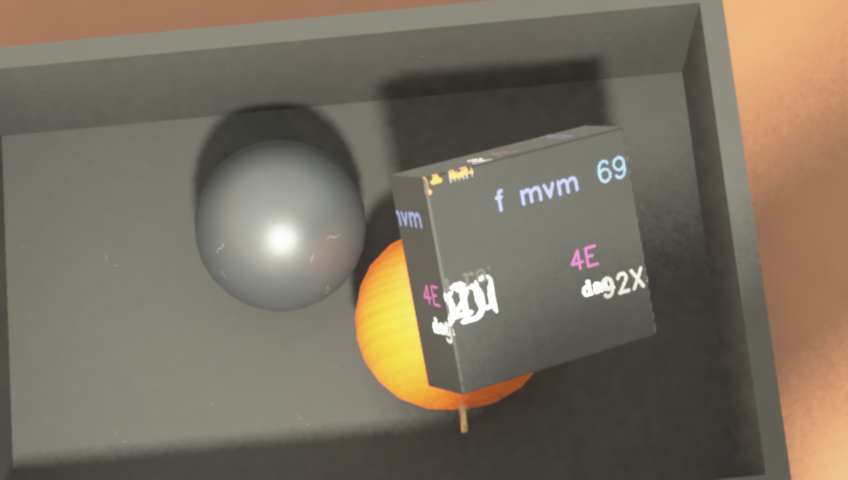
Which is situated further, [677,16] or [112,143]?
[112,143]

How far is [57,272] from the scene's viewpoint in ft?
2.780

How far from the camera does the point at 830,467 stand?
819 mm

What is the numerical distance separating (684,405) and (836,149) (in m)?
0.126

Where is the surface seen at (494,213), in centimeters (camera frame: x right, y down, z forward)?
(2.5, -0.9, 73.0)

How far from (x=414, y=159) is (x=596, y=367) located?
0.114m

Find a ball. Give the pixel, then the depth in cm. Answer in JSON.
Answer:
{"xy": [280, 225], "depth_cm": 78.3}

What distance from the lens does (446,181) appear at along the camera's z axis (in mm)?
721

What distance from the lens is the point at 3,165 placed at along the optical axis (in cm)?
86.1

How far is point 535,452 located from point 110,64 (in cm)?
22.3

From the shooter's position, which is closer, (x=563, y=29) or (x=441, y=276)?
(x=441, y=276)

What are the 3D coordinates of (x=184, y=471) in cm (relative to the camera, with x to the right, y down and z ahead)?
(-9.4, 9.1, 82.2)

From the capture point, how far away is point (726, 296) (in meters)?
0.799

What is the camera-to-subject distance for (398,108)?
864 millimetres

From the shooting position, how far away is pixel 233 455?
2.702ft

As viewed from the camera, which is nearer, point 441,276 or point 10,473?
point 441,276

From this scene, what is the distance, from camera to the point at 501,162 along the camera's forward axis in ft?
2.397

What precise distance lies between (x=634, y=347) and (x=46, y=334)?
235mm
